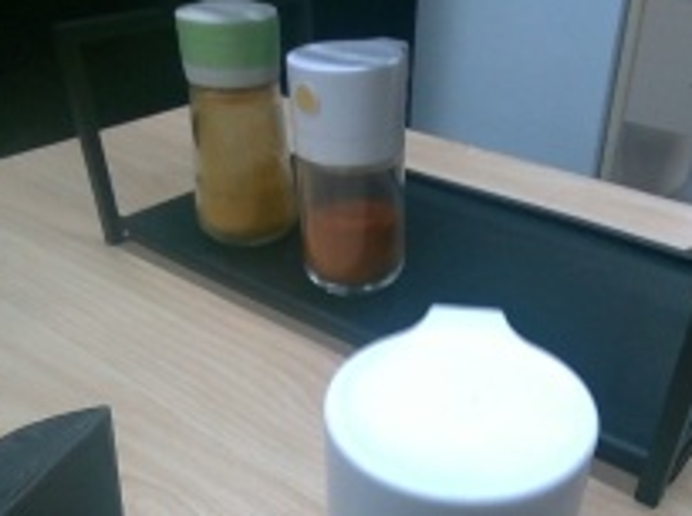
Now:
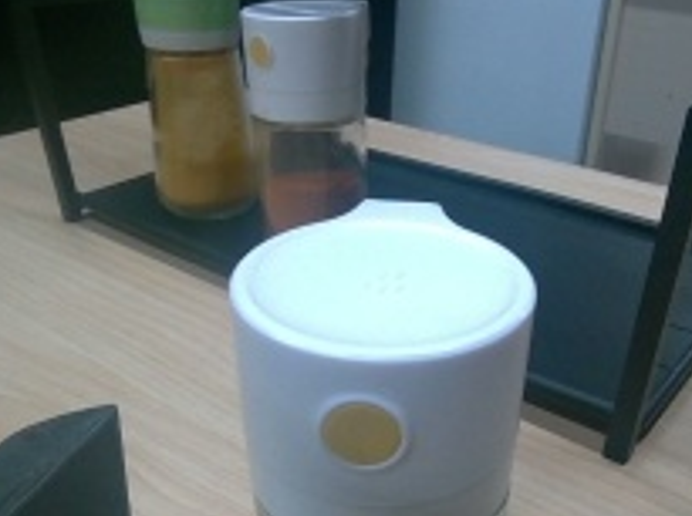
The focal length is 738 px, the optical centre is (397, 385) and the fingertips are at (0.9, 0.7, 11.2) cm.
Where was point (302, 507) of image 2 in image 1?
out of view
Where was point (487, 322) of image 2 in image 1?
[560, 457]
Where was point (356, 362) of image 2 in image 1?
[448, 502]
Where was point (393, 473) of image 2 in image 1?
out of view
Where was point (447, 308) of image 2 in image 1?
[522, 442]
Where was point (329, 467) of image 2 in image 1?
out of view
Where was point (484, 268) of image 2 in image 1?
[553, 393]
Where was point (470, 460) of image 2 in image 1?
out of view
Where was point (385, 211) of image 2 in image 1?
[452, 320]
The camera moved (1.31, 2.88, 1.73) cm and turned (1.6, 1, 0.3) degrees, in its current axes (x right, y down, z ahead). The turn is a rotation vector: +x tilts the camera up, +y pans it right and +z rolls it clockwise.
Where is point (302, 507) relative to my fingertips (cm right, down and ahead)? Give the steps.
Same point in image 1: out of view, so can't triangulate
Depth ≈ 13.8 cm
Right of the camera = (x − centre x) × depth / focal length = (302 − 397) × 13.8 / 738 = -1.8 cm
Down from the camera = (y − centre y) × depth / focal length = (507 − 385) × 13.8 / 738 = 2.3 cm
Offset = (right, down, depth) − fingertips = (-1.8, 2.3, 13.8) − (0.9, 0.7, 11.2) = (-2.7, 1.6, 2.6) cm
Would closing now pinch that exact spot? no
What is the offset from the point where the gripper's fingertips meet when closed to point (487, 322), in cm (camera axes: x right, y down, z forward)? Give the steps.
Same point in image 1: (560, 457)
Lens distortion: small
With the camera's turn undone = (560, 457) rotated by (-1.6, -1, -0.3) degrees = (547, 477)
Disparity in y = 477 − 322 = 155 px
Pixels from centre = 477 − 385 = 92 px
Depth = (focal length × move down − pixels from centre × move ahead) / disparity = (738 × 2.88 − 92 × 1.73) / 155 = (2125.44 − 159.16) / 155 = 1966.28 / 155 = 12.7 cm
Right of the camera = (x − centre x) × depth / focal length = (487 − 397) × 12.7 / 738 = 1.5 cm
Down from the camera = (y − centre y) × depth / focal length = (322 − 385) × 12.7 / 738 = -1.1 cm
Offset = (right, down, depth) − fingertips = (1.5, -1.1, 12.7) − (0.9, 0.7, 11.2) = (0.6, -1.8, 1.5) cm
Would closing now pinch that exact spot? no
